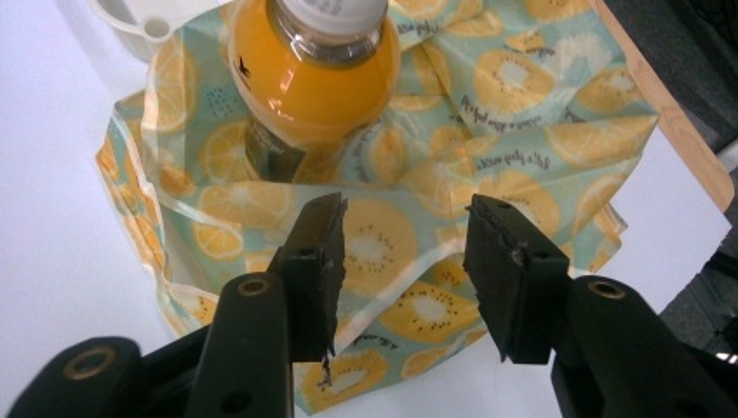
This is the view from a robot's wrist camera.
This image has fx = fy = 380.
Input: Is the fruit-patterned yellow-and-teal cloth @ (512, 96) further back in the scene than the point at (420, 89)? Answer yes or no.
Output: no
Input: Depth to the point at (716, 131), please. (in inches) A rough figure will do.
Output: It's roughly 49 in from the lens.
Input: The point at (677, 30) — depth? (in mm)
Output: It's about 1327 mm away.
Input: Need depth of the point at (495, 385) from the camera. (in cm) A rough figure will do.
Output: Its depth is about 25 cm.
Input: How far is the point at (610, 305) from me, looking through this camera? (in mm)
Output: About 63 mm from the camera.
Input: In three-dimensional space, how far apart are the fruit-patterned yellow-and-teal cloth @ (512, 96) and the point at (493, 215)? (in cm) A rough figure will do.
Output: The distance is about 15 cm.
